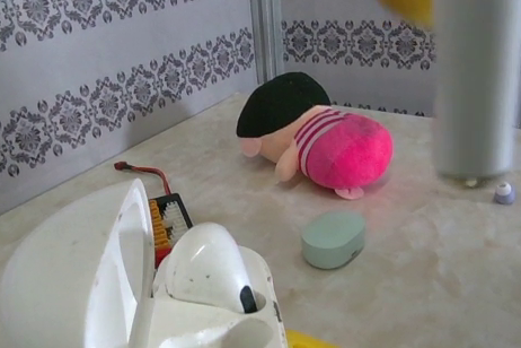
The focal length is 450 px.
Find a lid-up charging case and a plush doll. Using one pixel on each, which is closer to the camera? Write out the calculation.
Lid-up charging case: pixel (88, 342), depth ≈ 5.0 cm
Plush doll: pixel (288, 123), depth ≈ 47.2 cm
Depths: 5.0 < 47.2
Answer: lid-up charging case
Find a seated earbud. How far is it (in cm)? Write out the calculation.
Pixel: (205, 270)
Edge pixels: (168, 255), (247, 272)
Apparent size = √((247 − 168)² + (272 − 255)²) = 81 px
Actual size ≈ 1.4 cm
Distance = focal length × actual size ÷ apparent size = 450 × 1.4 ÷ 81 = 7.8 cm
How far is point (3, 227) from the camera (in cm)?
47.6
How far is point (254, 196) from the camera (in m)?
0.468
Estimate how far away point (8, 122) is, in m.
0.491
